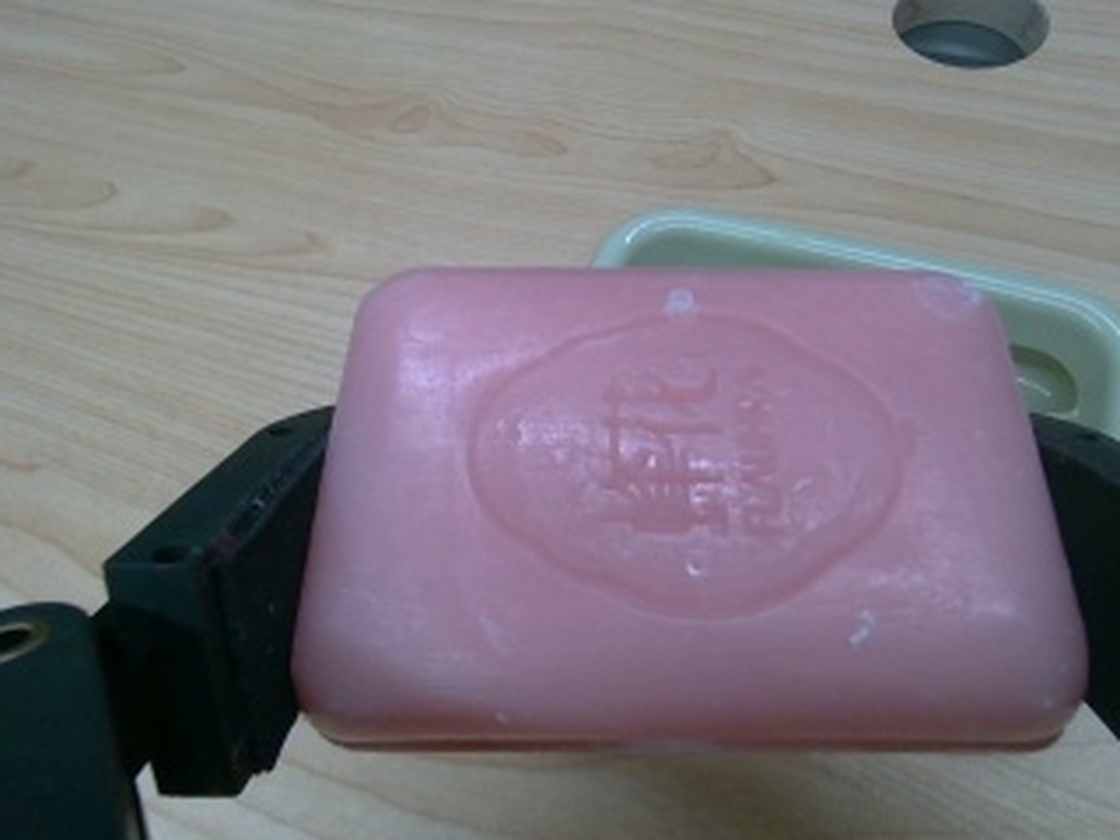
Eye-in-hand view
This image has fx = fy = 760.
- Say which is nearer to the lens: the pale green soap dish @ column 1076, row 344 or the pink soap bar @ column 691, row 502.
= pink soap bar
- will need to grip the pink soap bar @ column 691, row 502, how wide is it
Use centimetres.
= 4.7
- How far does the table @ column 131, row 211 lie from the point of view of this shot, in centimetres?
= 25.5
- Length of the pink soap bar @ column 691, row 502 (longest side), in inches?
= 2.8
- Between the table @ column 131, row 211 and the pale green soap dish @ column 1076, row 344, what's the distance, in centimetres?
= 28.2
